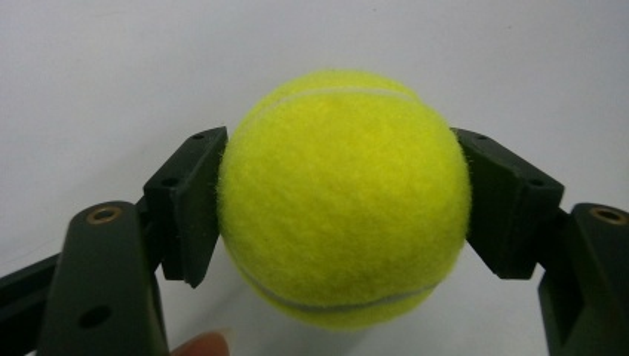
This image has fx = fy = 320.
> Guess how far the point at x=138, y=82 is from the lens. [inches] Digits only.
6.2
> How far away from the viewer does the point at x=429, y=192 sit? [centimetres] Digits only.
7.6
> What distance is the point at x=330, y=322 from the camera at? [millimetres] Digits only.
86
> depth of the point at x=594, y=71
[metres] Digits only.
0.193
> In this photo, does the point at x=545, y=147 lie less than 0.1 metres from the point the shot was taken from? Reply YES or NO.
NO
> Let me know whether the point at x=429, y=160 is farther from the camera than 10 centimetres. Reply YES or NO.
NO
